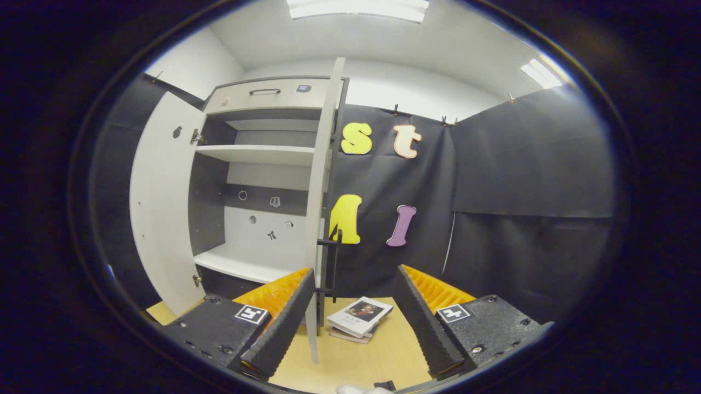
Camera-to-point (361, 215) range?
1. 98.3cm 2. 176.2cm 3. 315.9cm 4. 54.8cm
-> 1.
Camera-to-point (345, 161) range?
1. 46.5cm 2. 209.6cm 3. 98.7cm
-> 3.
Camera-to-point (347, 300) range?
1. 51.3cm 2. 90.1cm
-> 2.
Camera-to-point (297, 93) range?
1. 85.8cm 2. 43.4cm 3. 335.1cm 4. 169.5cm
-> 2.
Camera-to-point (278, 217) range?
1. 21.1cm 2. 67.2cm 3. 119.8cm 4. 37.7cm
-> 2.
